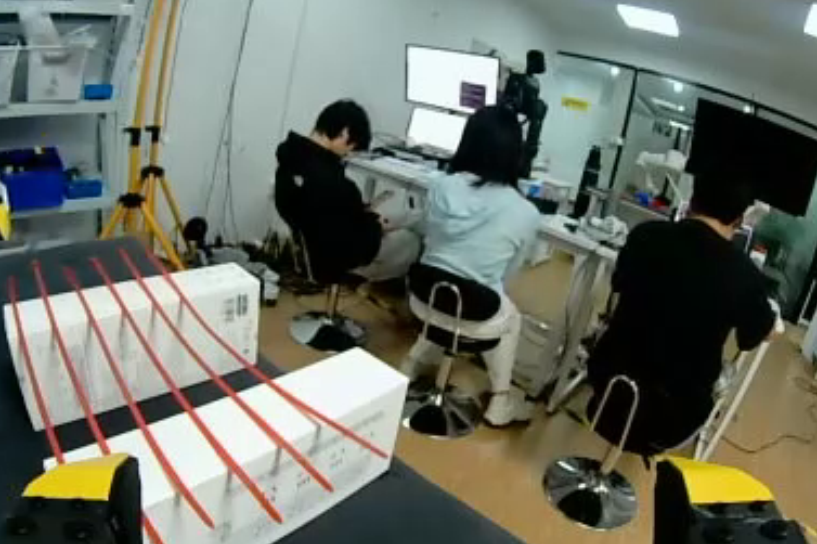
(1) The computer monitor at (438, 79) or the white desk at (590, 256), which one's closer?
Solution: the white desk
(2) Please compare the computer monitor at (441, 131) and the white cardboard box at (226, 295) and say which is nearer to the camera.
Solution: the white cardboard box
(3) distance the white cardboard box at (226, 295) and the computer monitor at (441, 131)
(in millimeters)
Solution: 2345 mm
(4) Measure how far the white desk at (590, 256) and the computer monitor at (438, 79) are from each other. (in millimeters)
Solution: 1388 mm
